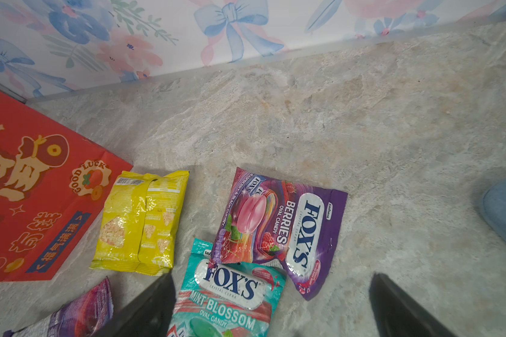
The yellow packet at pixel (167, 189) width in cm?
About 5.2 centimeters.
